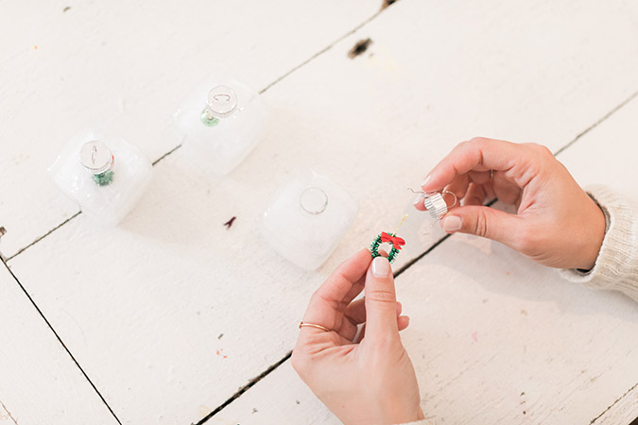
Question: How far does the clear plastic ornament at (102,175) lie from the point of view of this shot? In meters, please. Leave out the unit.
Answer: 0.57

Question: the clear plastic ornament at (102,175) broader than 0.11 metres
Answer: No

